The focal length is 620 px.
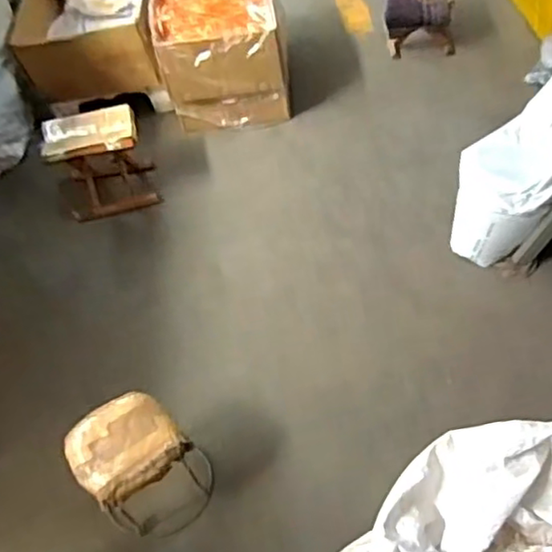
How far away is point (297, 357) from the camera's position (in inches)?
65.45

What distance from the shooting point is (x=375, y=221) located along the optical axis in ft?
6.595

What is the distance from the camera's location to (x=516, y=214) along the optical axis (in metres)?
1.696

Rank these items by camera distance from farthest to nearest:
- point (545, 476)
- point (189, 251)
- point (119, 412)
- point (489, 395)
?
point (189, 251)
point (489, 395)
point (119, 412)
point (545, 476)

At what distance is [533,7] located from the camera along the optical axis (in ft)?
7.966

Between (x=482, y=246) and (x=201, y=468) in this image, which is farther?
(x=482, y=246)

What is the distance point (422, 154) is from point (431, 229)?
0.357m

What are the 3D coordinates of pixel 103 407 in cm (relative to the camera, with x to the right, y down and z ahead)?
(-37.5, 29.7, 142.5)

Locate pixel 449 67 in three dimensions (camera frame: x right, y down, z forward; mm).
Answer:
(683, -790, 2507)

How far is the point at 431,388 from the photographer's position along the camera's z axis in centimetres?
160.5

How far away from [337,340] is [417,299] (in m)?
0.277

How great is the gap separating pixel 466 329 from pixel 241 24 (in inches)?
48.54

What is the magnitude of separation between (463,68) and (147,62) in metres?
1.146

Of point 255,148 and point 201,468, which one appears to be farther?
point 255,148

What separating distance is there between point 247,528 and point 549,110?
1448mm

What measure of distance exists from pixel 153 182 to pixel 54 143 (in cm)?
30.6

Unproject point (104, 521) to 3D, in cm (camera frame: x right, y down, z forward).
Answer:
(-39.4, 56.8, 143.8)

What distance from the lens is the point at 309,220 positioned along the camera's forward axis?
2.042 meters

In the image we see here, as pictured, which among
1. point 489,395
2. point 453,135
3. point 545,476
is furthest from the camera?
point 453,135

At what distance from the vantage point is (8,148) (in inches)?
90.89

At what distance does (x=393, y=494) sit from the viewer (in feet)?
4.265

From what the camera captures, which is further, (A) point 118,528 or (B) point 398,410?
(B) point 398,410

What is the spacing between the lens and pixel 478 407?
153.8cm
